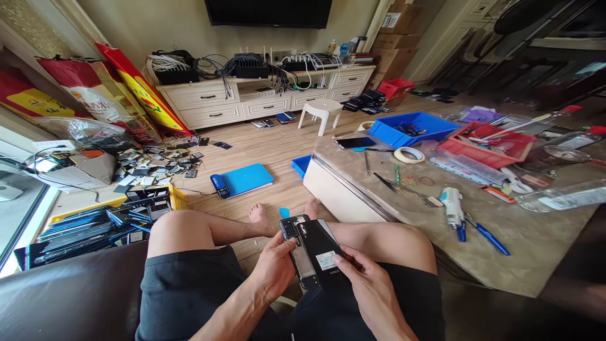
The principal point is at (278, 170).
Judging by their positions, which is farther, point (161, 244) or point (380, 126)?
point (380, 126)

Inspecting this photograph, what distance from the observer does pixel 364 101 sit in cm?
174.5

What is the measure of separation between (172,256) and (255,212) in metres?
0.492

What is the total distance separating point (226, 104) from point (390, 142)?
1.223 m

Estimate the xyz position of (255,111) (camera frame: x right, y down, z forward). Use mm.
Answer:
(-213, -737, 1380)

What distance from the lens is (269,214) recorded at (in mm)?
807

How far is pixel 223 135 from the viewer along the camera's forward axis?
1370 mm

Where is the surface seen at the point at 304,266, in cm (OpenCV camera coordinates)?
(5.2, 25.2, 29.5)

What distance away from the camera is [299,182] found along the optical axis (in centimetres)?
97.9

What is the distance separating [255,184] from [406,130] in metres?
0.879

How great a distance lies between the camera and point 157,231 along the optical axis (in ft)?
1.122

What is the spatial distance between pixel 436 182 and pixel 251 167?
889 mm

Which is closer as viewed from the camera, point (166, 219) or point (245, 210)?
point (166, 219)

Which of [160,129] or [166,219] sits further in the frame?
[160,129]

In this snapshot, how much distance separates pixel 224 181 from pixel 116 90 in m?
0.968

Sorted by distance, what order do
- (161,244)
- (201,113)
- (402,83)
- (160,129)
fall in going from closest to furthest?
1. (161,244)
2. (201,113)
3. (160,129)
4. (402,83)

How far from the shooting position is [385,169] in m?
0.541

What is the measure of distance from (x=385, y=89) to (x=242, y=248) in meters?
2.377

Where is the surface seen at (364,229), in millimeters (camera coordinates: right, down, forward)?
(255, 228, 435)

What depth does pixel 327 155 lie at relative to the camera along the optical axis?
1.944 feet

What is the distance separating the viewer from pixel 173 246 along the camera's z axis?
1.023ft

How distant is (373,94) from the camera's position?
172.9 cm

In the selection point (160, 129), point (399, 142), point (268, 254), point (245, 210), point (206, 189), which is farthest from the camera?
point (160, 129)
